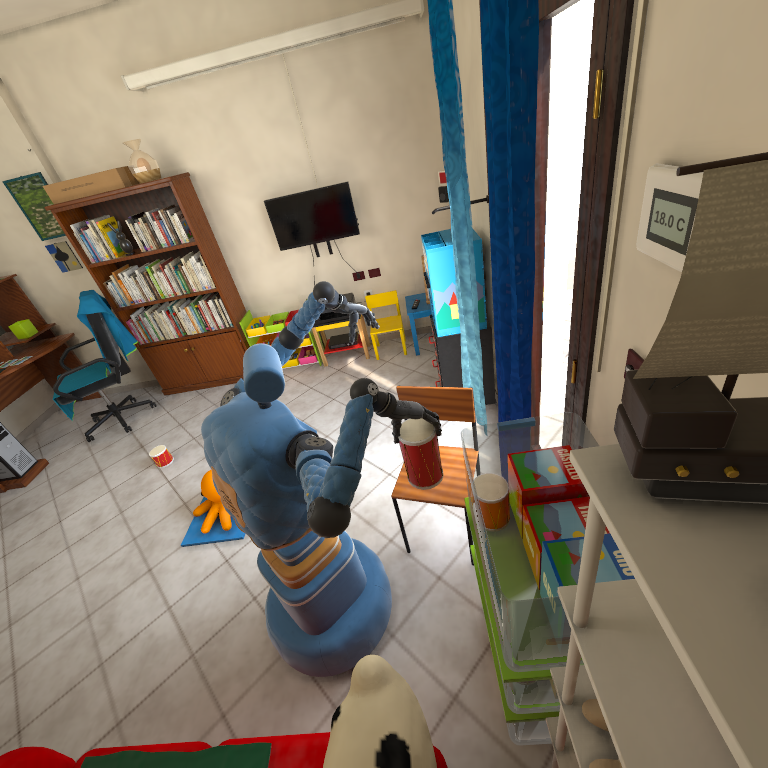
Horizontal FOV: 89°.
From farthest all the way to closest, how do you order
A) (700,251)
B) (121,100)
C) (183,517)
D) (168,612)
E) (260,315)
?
(260,315)
(121,100)
(183,517)
(168,612)
(700,251)

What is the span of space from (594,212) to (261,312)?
133.20 inches

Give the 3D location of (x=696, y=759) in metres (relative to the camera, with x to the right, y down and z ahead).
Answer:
(0.398, 0.479, 0.497)

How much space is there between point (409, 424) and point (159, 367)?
3.507m

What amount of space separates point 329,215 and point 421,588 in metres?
2.808

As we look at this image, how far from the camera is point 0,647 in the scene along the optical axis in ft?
6.673

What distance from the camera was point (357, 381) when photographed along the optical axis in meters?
0.952

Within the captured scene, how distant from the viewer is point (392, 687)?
99.8 centimetres

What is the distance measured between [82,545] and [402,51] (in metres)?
3.981

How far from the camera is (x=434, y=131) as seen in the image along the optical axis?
3020 millimetres

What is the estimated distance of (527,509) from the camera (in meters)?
1.168

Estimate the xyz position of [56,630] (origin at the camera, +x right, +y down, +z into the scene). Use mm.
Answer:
(-1723, 1297, 2051)

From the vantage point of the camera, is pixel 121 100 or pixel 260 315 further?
pixel 260 315

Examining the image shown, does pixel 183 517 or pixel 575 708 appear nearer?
pixel 575 708

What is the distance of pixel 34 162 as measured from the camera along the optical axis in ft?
9.991

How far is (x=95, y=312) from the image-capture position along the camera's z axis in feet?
10.182

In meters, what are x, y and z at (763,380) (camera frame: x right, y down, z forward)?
(0.563, -0.005, 0.578)

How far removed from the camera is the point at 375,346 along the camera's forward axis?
11.934 feet

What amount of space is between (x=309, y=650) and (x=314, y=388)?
7.380 feet

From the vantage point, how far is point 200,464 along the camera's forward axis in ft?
9.687

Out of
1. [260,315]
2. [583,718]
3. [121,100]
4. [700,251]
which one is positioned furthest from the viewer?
[260,315]

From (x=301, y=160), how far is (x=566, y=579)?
3340 mm
